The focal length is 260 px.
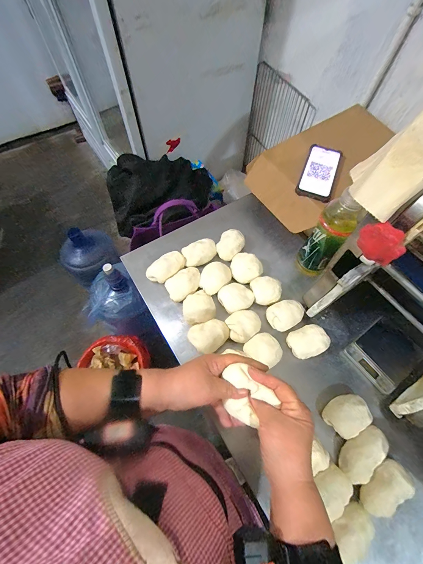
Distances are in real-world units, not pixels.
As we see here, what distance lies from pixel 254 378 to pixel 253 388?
12 millimetres

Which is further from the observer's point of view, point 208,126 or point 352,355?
point 208,126

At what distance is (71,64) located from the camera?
143.9 cm

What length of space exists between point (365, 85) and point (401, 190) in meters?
0.729

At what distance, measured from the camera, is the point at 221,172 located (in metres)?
1.326

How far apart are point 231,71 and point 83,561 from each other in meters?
1.266

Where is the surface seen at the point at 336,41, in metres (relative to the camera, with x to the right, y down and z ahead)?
(0.369, -0.712, 0.765)

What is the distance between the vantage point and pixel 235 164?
4.338ft

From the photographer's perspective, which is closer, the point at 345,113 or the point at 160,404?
the point at 160,404

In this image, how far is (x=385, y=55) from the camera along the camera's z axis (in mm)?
659

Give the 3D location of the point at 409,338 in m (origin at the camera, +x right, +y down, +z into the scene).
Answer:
(0.384, 0.110, 0.502)

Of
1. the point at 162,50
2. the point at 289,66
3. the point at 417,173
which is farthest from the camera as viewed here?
the point at 289,66

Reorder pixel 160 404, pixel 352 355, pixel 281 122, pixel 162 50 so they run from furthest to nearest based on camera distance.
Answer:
pixel 281 122, pixel 162 50, pixel 352 355, pixel 160 404

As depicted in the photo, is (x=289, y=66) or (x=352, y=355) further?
(x=289, y=66)

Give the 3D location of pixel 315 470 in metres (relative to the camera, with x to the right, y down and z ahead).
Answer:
(0.163, 0.298, 0.407)

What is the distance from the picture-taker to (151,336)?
3.758 feet

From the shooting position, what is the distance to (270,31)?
0.908 m

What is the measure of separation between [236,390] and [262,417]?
0.145 feet

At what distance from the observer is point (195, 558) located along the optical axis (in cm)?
24.8

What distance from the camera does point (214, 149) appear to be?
1.207 m

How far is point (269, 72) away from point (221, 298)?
3.203 feet

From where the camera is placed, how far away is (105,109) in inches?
77.35

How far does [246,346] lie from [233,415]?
174 mm
